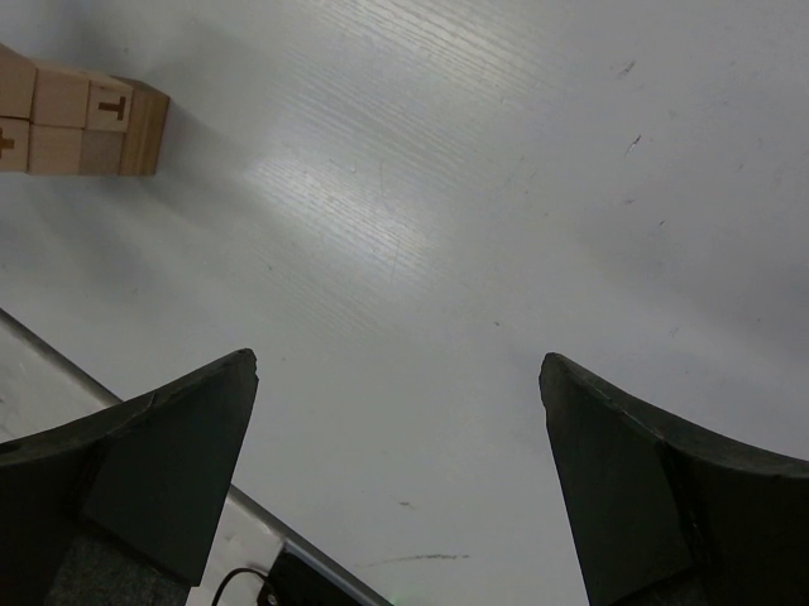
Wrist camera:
Distance from the end of the fingers to the block at (18,163), please. Measure in mm. -> ~268 mm
Along the approach direction, how far is the plain cube at (54,145) past the fingertips in mm? -> ~170 mm
Is it a move to the right to line the TCP up with the plain cube at (54,145)? (Y/N) -> N
